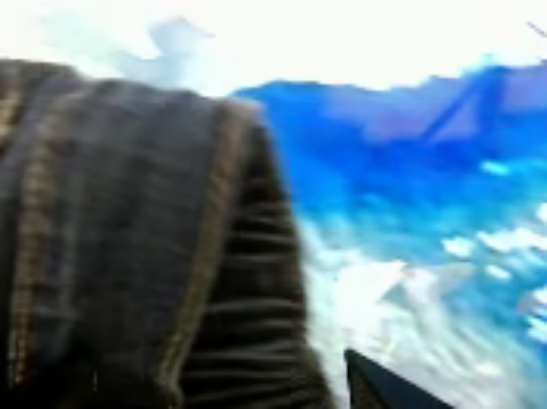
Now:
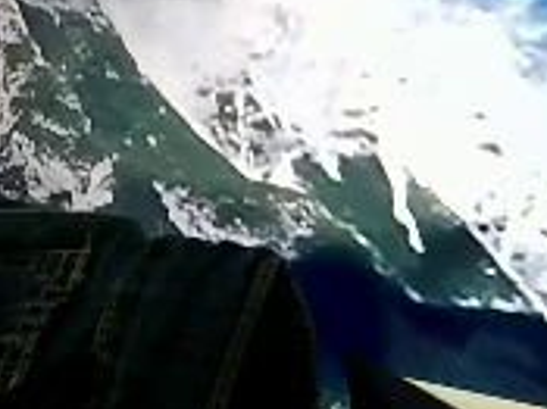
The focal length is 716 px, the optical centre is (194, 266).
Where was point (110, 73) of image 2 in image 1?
out of view
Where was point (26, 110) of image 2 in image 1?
out of view
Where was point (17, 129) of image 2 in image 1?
out of view
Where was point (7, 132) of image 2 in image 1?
out of view
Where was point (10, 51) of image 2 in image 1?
out of view
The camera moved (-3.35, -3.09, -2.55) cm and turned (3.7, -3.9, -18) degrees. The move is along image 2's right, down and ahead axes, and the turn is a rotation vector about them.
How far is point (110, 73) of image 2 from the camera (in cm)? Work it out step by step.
In image 1: out of view, so can't triangulate
Depth ≈ 27.1 cm
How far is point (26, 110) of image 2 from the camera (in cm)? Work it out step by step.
In image 1: out of view, so can't triangulate
Depth ≈ 29.6 cm
